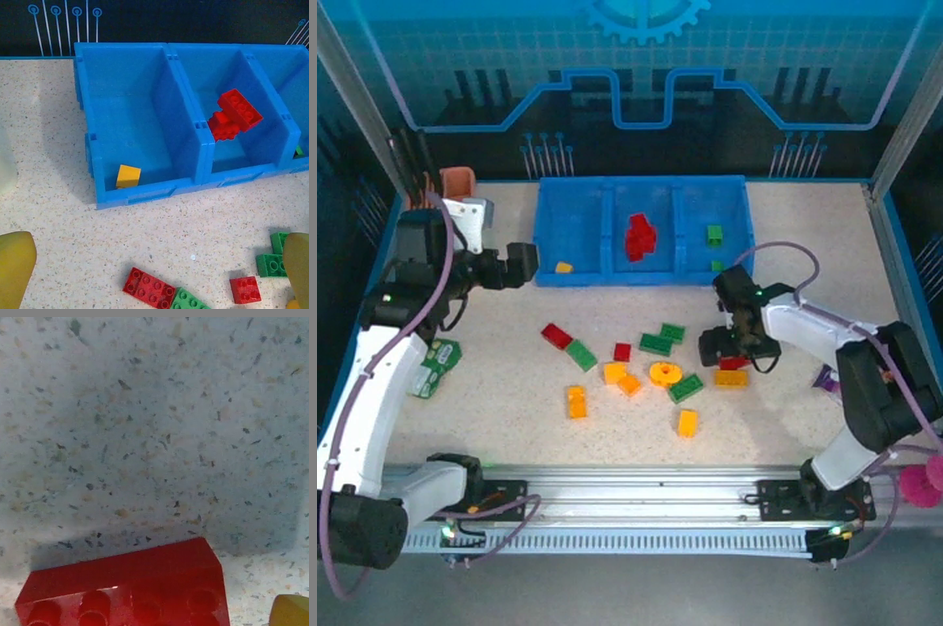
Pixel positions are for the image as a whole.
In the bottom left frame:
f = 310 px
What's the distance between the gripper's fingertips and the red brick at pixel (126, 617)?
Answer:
0.4 centimeters
